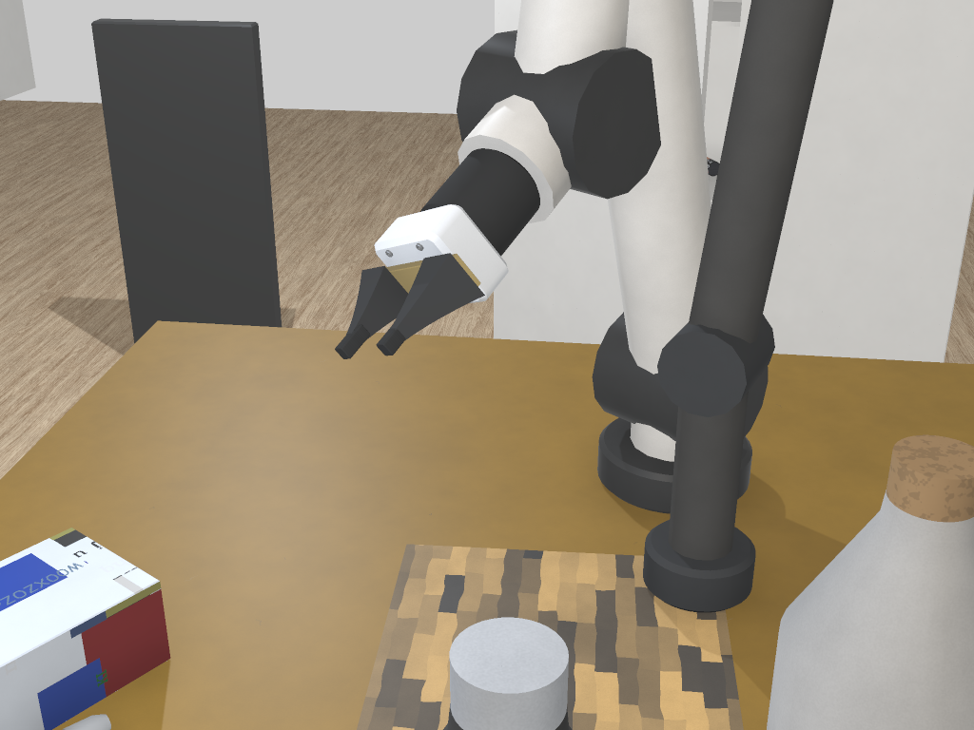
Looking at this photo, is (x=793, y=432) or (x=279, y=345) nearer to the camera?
(x=793, y=432)

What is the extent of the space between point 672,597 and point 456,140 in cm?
395.5

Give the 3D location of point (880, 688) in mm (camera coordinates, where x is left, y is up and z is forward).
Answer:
(-129, -106, 392)

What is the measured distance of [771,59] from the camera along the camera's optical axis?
67.4 cm

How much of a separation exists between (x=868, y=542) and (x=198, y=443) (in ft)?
2.461

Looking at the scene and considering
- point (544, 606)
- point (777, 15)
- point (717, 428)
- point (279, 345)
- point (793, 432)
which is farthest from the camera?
point (279, 345)

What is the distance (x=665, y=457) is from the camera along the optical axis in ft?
3.119

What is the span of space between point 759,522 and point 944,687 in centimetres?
55.1

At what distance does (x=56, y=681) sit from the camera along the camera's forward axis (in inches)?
28.11

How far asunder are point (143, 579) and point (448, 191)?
31.1 cm

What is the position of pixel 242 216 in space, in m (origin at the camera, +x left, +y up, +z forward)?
(0.525, 0.319, 2.563)

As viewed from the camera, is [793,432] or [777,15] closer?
[777,15]

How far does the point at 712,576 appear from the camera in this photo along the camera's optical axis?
812 millimetres

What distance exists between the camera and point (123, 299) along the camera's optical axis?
3.116 meters

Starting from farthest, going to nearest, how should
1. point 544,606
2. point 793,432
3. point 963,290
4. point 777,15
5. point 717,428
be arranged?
1. point 963,290
2. point 793,432
3. point 544,606
4. point 717,428
5. point 777,15

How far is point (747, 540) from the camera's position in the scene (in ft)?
2.779

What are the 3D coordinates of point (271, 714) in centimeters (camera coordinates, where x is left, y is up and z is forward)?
(13.2, -21.5, 73.5)

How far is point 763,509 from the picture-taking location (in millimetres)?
951

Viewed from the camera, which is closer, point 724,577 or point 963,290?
point 724,577

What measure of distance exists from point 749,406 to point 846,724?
1.849 feet

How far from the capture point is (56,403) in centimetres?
257.0

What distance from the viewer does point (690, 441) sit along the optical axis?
79.3 cm

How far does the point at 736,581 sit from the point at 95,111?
4.792 meters
